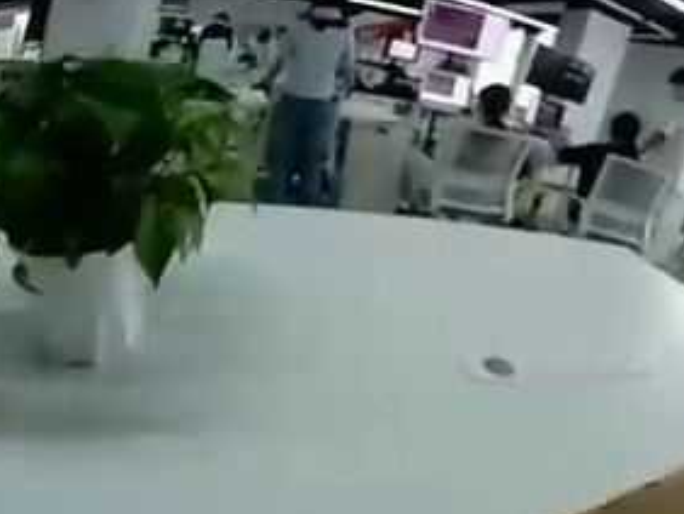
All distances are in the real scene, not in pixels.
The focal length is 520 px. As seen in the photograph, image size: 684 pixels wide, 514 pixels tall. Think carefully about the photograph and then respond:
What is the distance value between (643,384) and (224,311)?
555 mm

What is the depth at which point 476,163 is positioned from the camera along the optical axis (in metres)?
2.795

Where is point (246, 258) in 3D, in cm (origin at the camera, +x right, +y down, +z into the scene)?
(-15.1, -0.2, 80.1)

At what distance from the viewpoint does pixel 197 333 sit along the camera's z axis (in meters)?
0.582

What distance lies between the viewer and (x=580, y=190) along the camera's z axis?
3246mm

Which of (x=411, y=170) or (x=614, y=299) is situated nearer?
(x=614, y=299)

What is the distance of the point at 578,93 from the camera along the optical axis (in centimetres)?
373.0

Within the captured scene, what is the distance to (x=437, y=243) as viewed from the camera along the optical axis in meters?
0.982

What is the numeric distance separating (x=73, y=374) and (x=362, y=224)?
26.12 inches

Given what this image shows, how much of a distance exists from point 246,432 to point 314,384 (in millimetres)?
103

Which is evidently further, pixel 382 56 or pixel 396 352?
pixel 382 56

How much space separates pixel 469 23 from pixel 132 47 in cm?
324.6

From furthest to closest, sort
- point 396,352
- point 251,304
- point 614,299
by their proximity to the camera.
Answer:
point 614,299 > point 251,304 > point 396,352

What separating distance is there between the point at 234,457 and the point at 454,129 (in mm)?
2655

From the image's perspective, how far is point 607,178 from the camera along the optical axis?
292.0cm

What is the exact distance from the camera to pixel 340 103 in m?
2.919

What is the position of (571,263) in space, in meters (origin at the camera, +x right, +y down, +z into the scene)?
(0.481, 0.005, 1.016)

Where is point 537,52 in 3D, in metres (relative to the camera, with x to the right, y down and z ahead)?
(1.366, -1.636, 3.567)

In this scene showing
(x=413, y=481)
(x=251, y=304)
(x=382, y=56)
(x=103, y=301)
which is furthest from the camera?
(x=382, y=56)

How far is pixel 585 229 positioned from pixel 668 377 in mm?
2711

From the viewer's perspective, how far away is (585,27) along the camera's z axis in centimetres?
584.3

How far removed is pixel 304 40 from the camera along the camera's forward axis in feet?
8.542

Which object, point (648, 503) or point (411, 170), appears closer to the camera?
point (648, 503)
